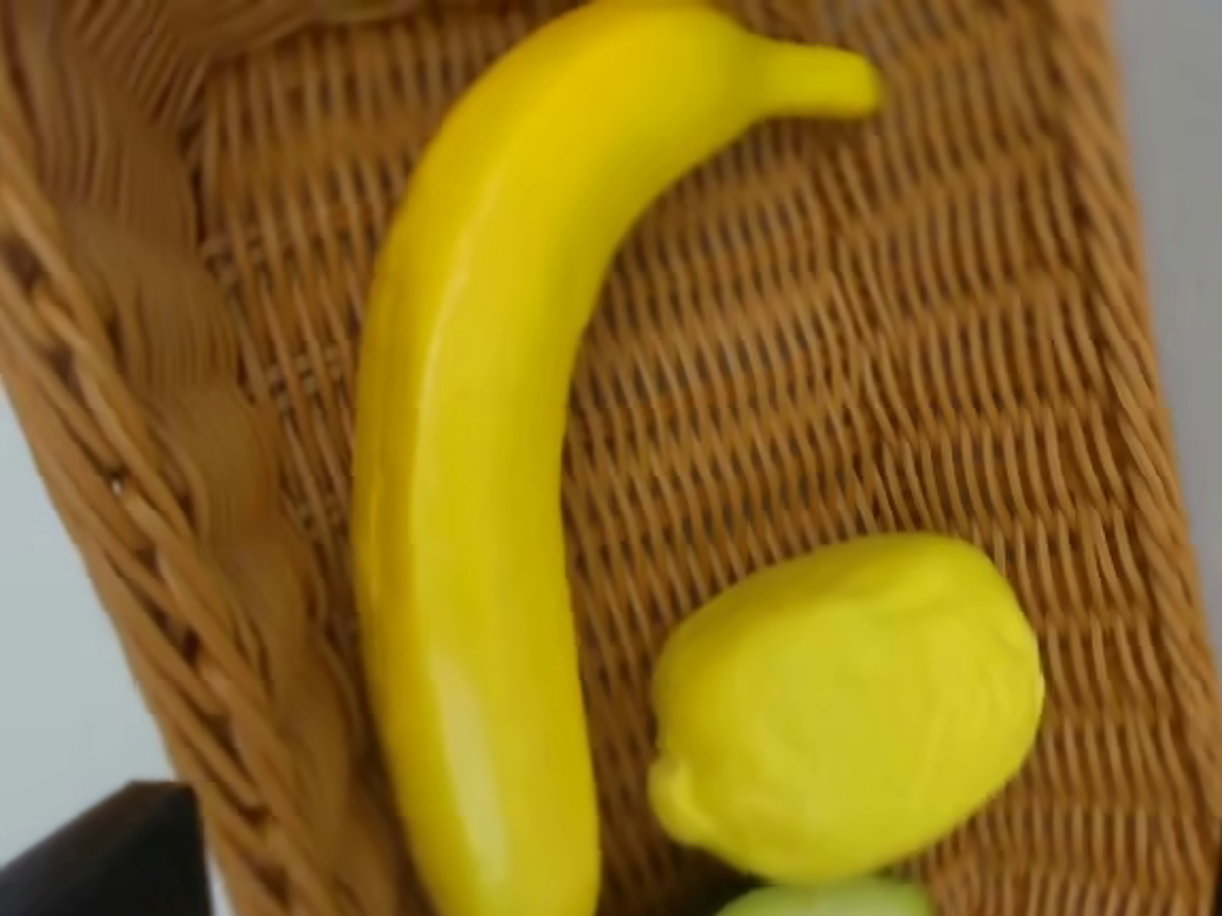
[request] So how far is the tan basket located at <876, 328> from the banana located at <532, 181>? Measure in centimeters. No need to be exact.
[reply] 10 cm
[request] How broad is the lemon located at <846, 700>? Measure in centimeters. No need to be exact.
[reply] 7 cm
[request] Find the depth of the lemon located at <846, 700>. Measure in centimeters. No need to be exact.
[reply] 22 cm
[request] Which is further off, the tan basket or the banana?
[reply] the tan basket
